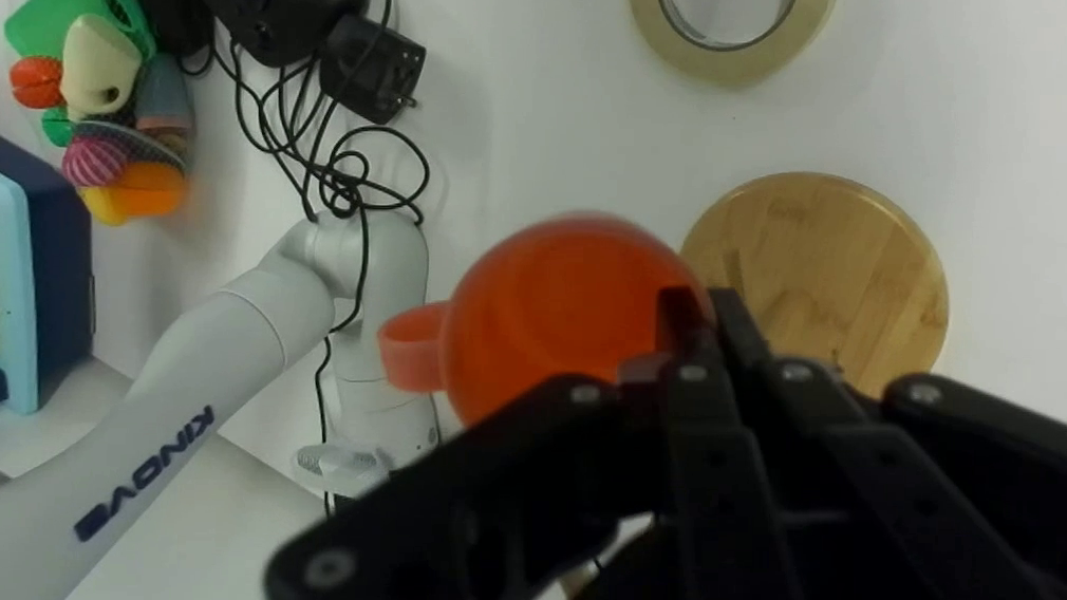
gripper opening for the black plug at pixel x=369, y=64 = 6.7 centimetres
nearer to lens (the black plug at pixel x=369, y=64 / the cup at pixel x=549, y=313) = the cup
